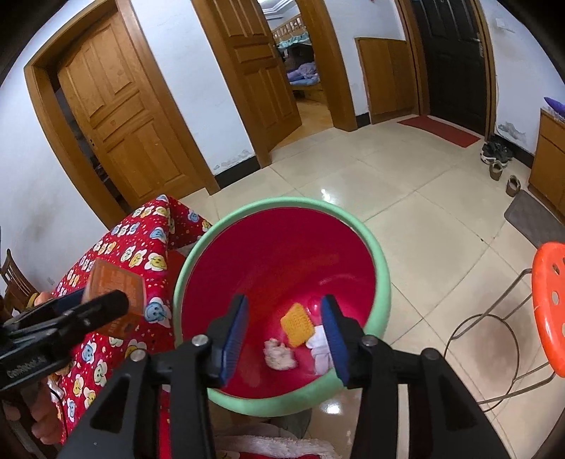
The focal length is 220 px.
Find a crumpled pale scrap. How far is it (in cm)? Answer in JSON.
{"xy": [278, 355], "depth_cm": 32.8}
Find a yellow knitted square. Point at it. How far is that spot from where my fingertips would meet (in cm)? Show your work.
Where the fingertips would meet: at (284, 304), depth ≈ 12.9 cm
Yellow knitted square: at (297, 324), depth ≈ 37.4 cm
Ahead = object depth - fingertip depth = 37.4 - 12.9 = 24.5 cm
Right of the fingertips ≈ 2.6 cm
Down from the fingertips ≈ 10.7 cm
Distance = sqrt(ahead^2 + right^2 + down^2) = sqrt(24.5^2 + 2.6^2 + 10.7^2) = 26.9 cm
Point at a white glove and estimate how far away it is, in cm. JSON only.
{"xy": [319, 347], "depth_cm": 33.4}
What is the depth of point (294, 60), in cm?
305.7
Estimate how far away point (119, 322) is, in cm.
12.1
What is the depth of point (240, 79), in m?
1.137
